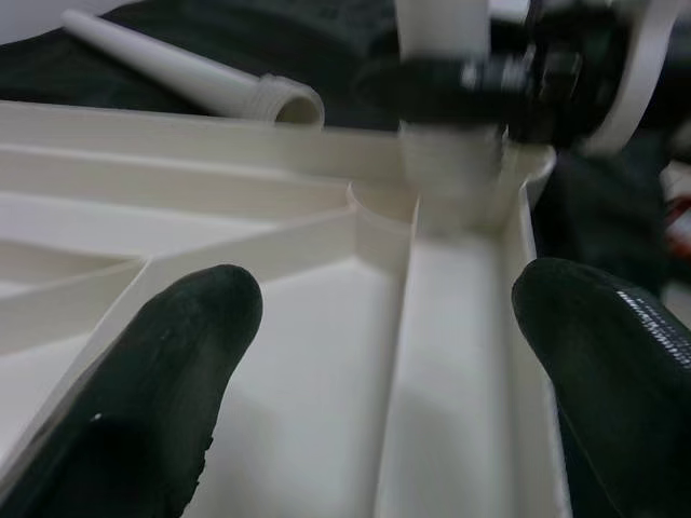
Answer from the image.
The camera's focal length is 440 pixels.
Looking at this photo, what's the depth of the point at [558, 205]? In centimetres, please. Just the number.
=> 23.5
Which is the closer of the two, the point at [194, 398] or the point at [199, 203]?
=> point at [194, 398]
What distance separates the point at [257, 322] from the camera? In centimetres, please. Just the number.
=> 9.4
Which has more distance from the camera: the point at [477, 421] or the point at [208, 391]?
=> point at [477, 421]
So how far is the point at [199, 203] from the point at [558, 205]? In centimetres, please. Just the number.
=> 19.2
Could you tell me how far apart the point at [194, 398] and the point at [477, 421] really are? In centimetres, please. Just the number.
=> 10.0
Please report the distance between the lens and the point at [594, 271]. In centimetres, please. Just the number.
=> 7.8
